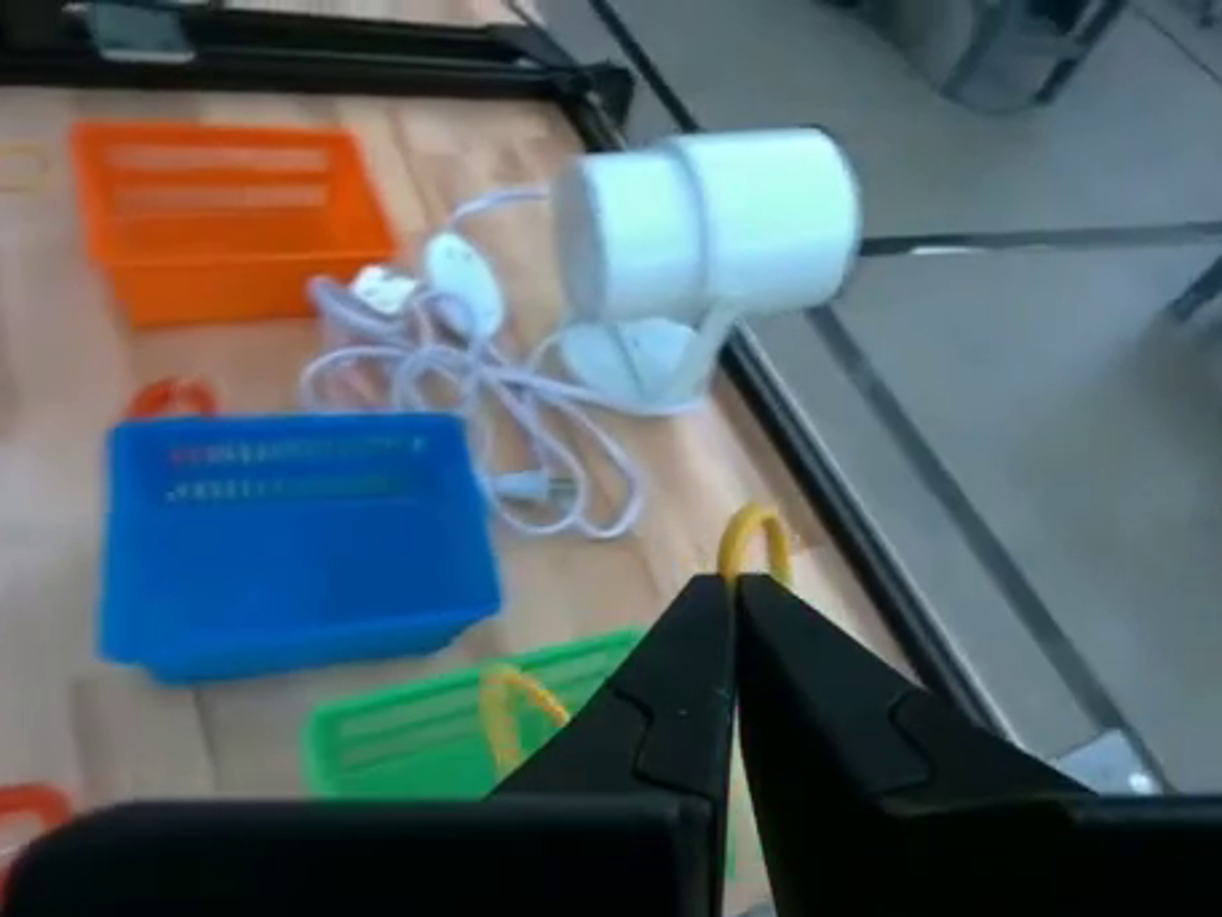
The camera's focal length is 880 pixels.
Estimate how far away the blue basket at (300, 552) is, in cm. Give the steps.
Physical size ~ 11.6 cm
Edges: (295, 418), (300, 667)
Apparent size = sqrt((300 - 295)**2 + (667 - 418)**2) = 249 px
Depth = focal length * physical size / apparent size = 880 * 11.6 / 249 = 41.0 cm
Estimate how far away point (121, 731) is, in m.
0.358
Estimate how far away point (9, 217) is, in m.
0.483
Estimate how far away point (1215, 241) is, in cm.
342.0
